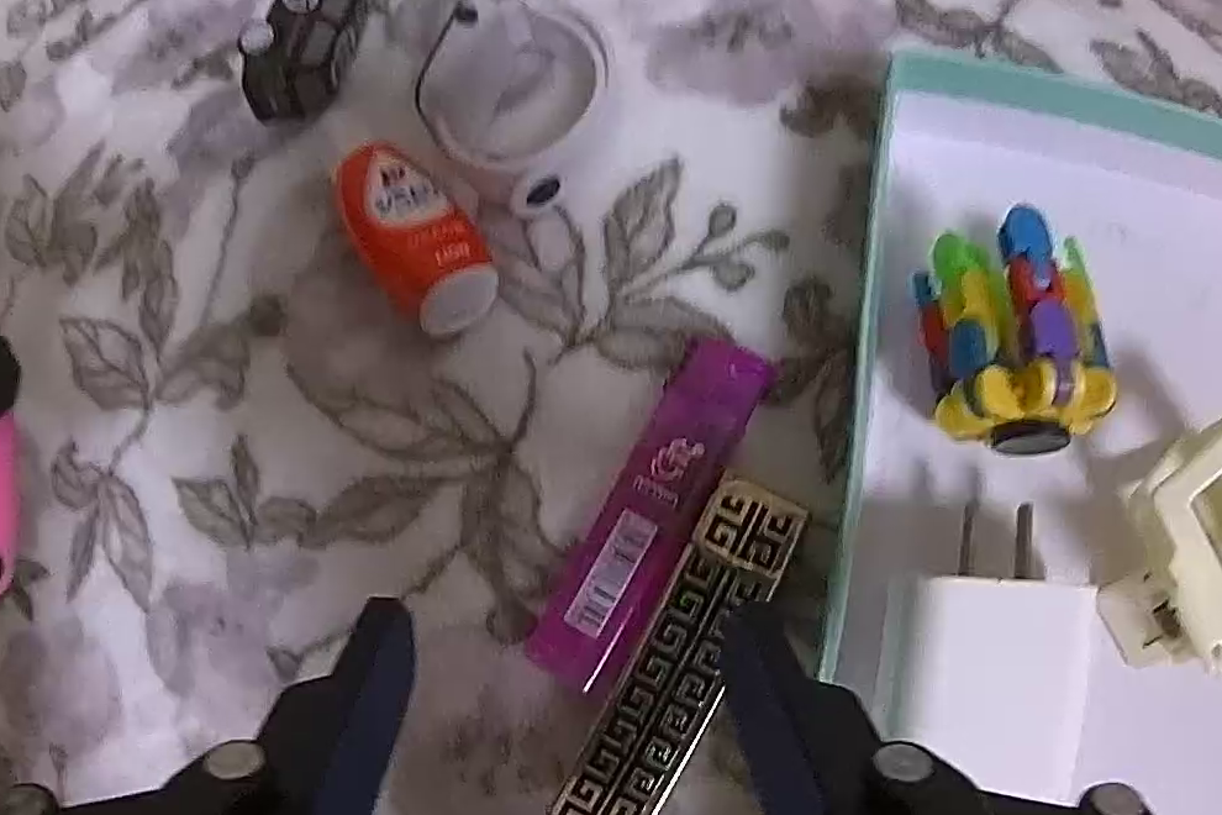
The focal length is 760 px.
If the white charger at (984, 677) had to go to where the orange bottle at (416, 250) is, what would the move be in the camera's left/right, up/down and forward/back directions? [inches] -> Left: 4.3 inches, up: 3.3 inches and forward: 2.1 inches.
Looking at this image, is the purple box at (647, 520) placed to the right or the left of the orange bottle? -> Right.
As the camera sees it, how much left or right, up or down, and forward or back does the gold-patterned black bar at (690, 663) need to travel to get to the purple box at (647, 520)? [inches] -> Left: 0.3 inches, up: 1.1 inches and forward: 0.5 inches.
With the colourful toy as reference, answer right or left: where is the orange bottle in the image? -> Left.
To bring the purple box at (647, 520) to the black toy car, is the motion to the right or to the left in the image? -> Left.
Going by the photo, to move the colourful toy to where the round white case at (516, 89) is, would you go right or left? -> Left.
To head to the colourful toy, should the gold-patterned black bar move down or up in the image? -> Up.
Camera-relative depth: does the white charger move closer or farther to get to the round white case at (516, 89)? -> Farther.
